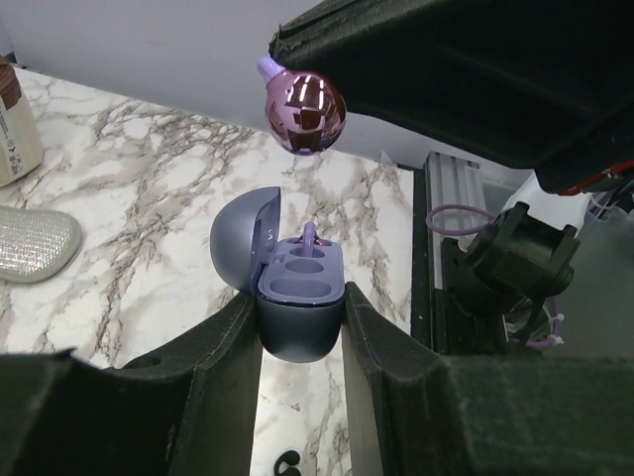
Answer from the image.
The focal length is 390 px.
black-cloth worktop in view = nope
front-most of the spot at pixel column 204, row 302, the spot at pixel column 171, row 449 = the spot at pixel column 171, row 449
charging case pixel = column 297, row 332
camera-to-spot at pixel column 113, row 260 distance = 42.4 cm
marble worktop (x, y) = column 149, row 198
